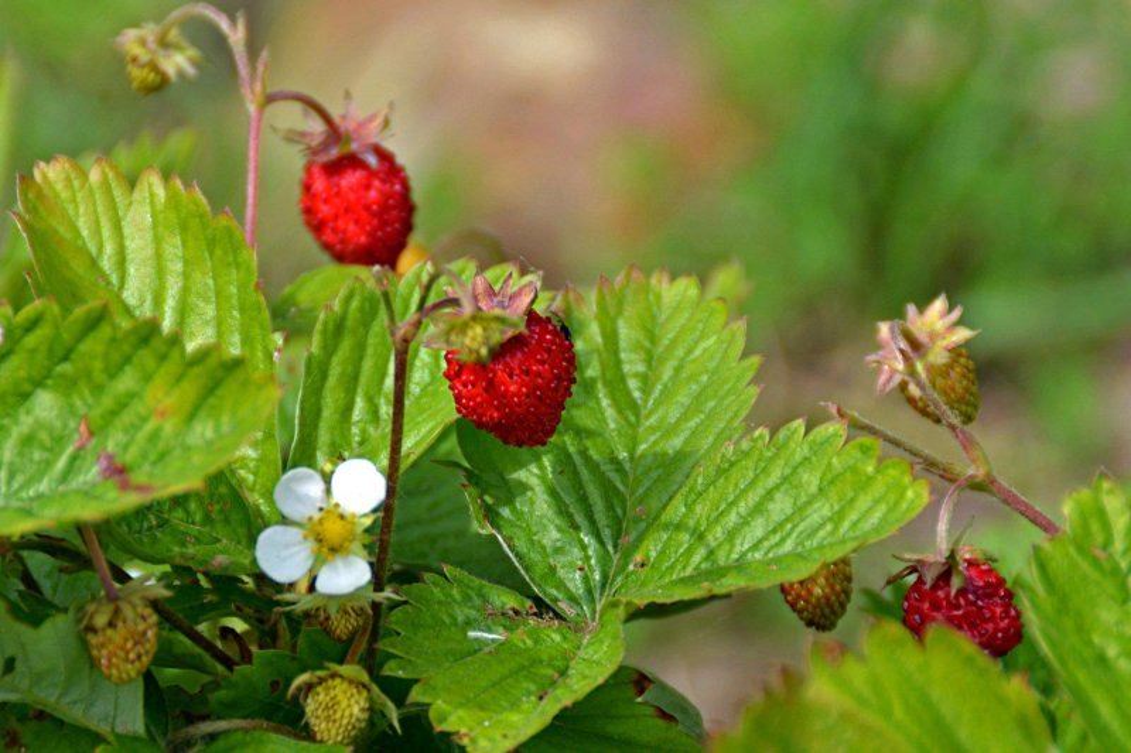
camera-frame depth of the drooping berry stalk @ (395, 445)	20.5 cm
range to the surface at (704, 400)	23.0 cm
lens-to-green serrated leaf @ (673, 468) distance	22.5 cm
